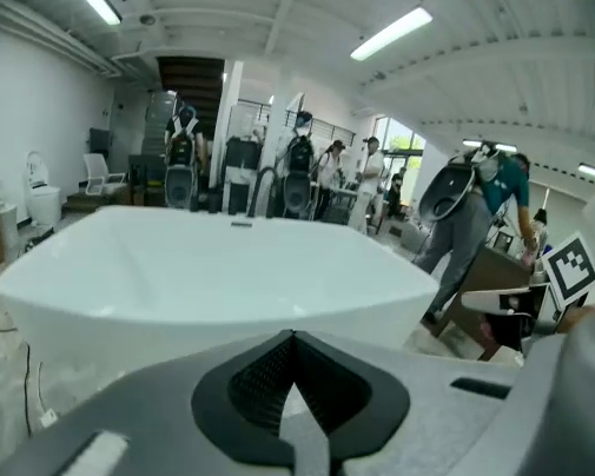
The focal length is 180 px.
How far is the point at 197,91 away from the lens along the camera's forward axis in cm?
271.2

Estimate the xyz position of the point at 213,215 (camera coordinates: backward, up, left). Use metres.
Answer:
(-0.822, 0.115, 0.410)

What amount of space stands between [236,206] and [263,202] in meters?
0.572

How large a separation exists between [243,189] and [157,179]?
147.5cm

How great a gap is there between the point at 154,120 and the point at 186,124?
53.91 inches

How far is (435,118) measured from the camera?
9.714 feet

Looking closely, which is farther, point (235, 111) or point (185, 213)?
point (235, 111)

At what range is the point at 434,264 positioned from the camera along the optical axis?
121.2 centimetres

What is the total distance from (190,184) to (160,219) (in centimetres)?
134.0

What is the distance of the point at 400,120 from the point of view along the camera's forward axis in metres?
3.352

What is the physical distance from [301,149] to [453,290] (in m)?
1.972

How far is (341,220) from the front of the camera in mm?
3818

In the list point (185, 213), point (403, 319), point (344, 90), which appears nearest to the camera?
point (403, 319)

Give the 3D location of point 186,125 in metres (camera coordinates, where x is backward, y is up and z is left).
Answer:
(-1.634, 1.287, 1.240)

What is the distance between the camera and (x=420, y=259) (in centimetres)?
127.9

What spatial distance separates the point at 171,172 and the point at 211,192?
1.097 m

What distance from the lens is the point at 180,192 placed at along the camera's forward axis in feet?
5.895

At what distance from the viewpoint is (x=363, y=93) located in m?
2.880

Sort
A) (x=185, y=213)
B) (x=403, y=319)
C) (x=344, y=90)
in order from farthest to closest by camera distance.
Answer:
(x=344, y=90)
(x=185, y=213)
(x=403, y=319)

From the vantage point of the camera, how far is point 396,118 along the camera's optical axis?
3.303 meters

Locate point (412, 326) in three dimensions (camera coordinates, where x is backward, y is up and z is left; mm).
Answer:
(-625, -372, -491)

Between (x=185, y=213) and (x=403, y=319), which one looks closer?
(x=403, y=319)

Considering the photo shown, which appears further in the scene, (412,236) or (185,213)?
(412,236)
